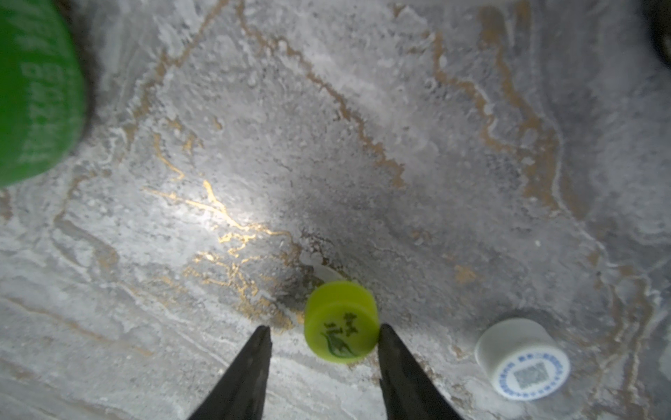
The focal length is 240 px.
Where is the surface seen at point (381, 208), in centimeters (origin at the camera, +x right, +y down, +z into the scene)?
(2.0, 0.1, 8.4)

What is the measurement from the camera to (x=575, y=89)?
0.232 feet

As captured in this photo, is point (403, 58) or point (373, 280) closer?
point (403, 58)

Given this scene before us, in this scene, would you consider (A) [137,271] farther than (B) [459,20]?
Yes

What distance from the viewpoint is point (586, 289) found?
9.4cm

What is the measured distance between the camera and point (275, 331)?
0.104 m

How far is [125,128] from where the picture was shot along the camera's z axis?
0.077 metres

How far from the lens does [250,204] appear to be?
8.5 cm

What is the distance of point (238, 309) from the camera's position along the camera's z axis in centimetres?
10.1

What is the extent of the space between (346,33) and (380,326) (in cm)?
9.7

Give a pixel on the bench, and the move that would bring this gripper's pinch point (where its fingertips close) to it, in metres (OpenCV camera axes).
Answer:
(363,145), offset (0.012, -0.069, -0.018)

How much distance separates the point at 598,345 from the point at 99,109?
21.3 cm

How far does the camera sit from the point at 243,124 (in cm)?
7.6

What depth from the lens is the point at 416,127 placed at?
0.075 m

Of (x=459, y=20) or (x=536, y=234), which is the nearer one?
(x=459, y=20)

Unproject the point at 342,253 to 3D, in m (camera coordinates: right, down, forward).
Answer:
(0.007, 0.017, 0.091)

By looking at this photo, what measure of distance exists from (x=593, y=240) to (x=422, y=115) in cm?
8.0

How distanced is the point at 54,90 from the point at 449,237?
12.8cm
